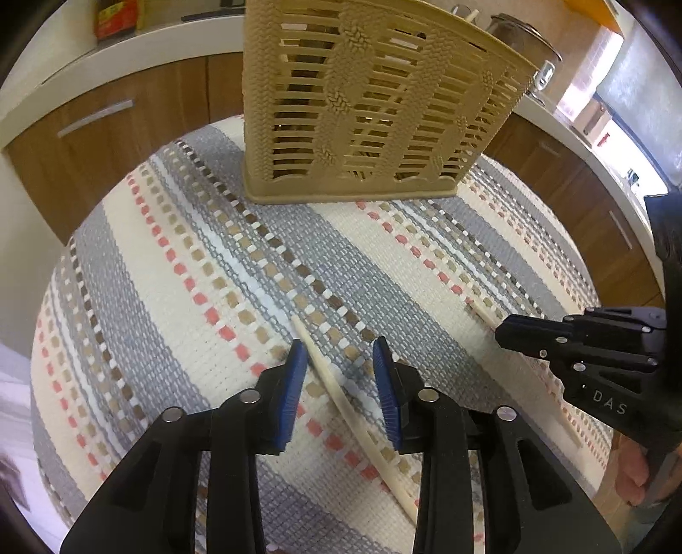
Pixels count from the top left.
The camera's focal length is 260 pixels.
### What's the range from the camera to the point at (403, 416)?
Approximately 7.0 centimeters

### What is the distance between the camera and the point at (166, 116)?
Approximately 24.2 centimeters

### Which is closer to where the photo was taken from, the point at (226, 387) or the point at (355, 319)?
The point at (226, 387)

### How much distance separates the camera from the point at (202, 297)?
Approximately 13.0 centimeters

### What is the depth separation between the point at (172, 344) and the point at (371, 159), the farther of the two?
Approximately 4.0 centimeters

### What's the 3D distance the point at (403, 416) to the point at (166, 116)?
Approximately 40.6 centimeters

